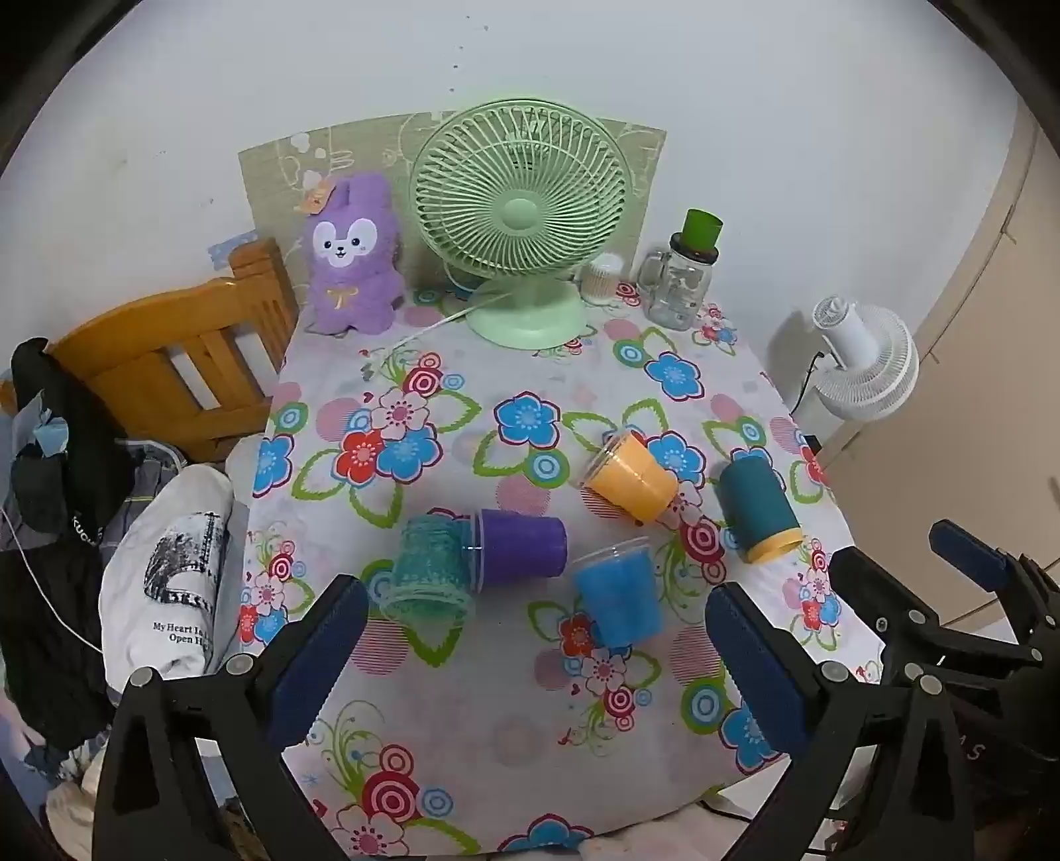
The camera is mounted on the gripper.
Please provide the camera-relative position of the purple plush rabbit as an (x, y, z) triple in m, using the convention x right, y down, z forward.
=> (-0.230, -0.231, 0.454)
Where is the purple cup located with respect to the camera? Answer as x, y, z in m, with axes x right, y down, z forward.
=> (-0.019, 0.069, 0.313)
